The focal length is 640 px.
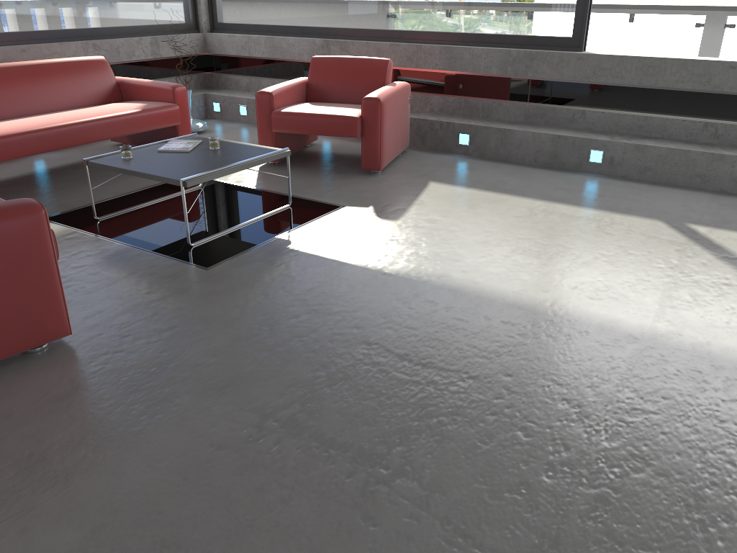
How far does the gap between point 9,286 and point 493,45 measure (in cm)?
508

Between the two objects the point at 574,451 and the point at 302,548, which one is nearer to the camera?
the point at 302,548

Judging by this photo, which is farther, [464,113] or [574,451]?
[464,113]

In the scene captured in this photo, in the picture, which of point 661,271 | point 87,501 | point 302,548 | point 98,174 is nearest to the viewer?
point 302,548

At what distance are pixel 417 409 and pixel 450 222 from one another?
2211 mm

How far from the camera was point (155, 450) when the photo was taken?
2241mm

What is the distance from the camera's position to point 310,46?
726 centimetres

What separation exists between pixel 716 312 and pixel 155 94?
16.4 ft

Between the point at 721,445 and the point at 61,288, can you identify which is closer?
the point at 721,445

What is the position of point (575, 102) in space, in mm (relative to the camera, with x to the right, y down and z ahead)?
(1918, -1611, 5917)

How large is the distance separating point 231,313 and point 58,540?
146 cm

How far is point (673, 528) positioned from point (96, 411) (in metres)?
2.05

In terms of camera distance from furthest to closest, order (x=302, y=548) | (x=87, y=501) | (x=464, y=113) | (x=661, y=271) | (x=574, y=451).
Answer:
(x=464, y=113), (x=661, y=271), (x=574, y=451), (x=87, y=501), (x=302, y=548)

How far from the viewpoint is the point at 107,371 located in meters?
2.70

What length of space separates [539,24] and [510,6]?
13.2 inches

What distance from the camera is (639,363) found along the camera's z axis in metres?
2.78

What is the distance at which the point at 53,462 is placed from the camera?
2.18 meters

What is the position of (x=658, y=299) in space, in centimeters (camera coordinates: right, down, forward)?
(152, 12, 336)

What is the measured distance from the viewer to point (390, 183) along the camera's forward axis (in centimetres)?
534

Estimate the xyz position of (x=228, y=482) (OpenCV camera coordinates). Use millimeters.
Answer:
(-461, 676, 2100)

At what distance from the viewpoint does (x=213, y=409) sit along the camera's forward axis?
8.08ft

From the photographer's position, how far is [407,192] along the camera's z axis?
16.7 ft

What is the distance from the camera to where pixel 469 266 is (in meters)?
3.74
